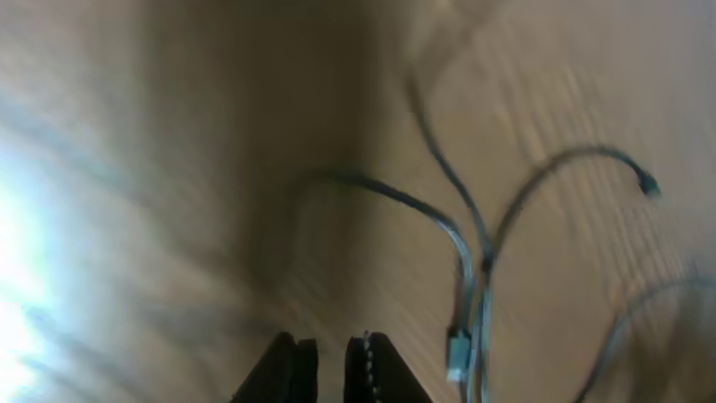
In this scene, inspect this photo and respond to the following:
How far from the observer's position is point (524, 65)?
0.318m

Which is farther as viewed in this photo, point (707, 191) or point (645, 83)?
point (707, 191)

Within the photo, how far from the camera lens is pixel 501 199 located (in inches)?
13.28

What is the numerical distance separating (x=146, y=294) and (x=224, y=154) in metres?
0.078

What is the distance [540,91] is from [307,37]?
6.92 inches

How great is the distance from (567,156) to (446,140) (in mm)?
117

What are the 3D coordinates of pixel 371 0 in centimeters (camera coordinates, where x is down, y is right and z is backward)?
(-10.6, 0.7, -25.2)

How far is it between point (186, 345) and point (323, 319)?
0.261 feet

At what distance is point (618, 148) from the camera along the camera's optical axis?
391 mm

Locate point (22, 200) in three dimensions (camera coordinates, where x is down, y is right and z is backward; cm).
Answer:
(0.0, -14.0, -19.3)

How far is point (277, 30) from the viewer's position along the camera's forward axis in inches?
9.07

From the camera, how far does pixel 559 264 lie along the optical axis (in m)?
0.387

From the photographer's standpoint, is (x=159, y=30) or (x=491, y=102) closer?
(x=159, y=30)

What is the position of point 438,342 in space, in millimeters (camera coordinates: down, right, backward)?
(98, 55, -340)

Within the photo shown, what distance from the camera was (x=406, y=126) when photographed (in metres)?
0.283

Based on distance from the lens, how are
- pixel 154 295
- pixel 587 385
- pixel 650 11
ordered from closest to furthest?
pixel 154 295, pixel 650 11, pixel 587 385

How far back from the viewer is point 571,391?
441mm

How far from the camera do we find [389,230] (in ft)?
0.965

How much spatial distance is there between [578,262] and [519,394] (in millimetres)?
118

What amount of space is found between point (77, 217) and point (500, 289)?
0.918 feet

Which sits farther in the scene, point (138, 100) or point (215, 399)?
point (215, 399)

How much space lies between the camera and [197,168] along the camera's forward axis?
22.7cm

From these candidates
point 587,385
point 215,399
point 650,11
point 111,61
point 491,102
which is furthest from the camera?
point 587,385
